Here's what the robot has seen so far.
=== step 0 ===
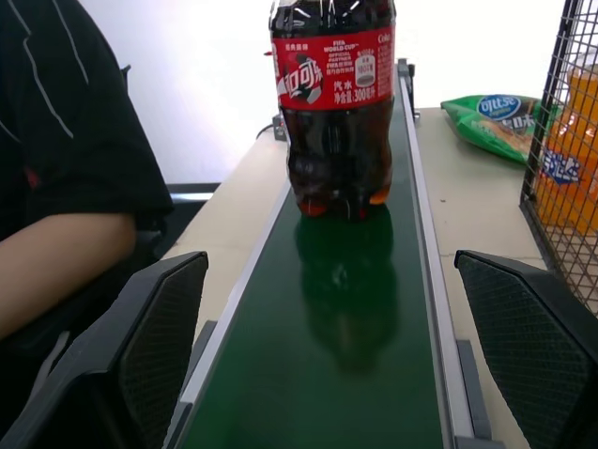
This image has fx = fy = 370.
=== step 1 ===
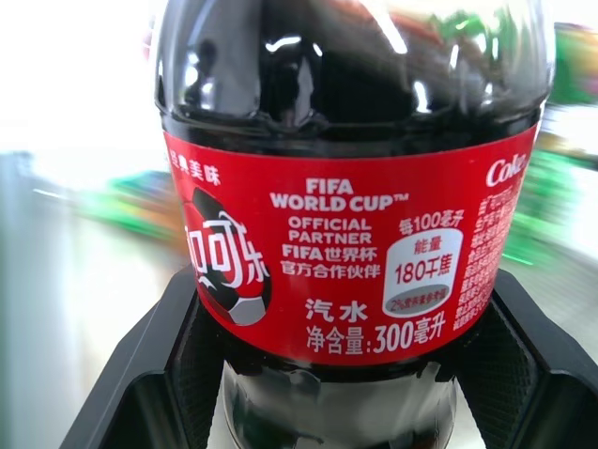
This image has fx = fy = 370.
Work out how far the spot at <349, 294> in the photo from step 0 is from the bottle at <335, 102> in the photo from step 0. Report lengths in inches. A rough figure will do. 4in
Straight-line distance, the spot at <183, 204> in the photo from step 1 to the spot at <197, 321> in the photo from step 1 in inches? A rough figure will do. 1in
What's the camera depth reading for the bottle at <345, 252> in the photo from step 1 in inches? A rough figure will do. 2in
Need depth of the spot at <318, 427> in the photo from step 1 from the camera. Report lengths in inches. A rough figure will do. 3in
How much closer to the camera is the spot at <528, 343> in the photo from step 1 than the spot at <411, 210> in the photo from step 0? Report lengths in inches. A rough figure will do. 6in
